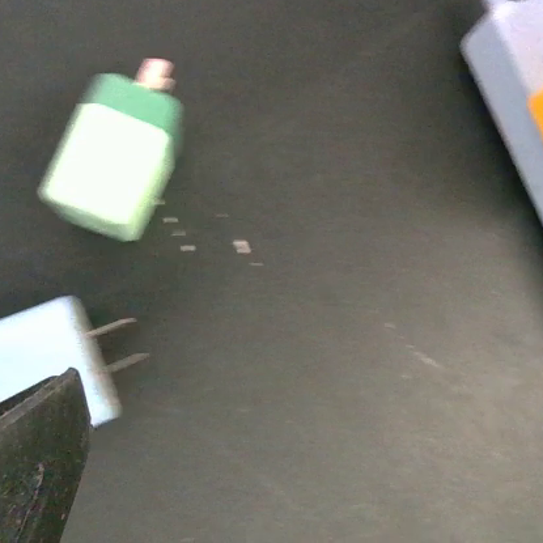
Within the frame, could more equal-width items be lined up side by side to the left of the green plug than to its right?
no
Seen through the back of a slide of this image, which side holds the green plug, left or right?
right
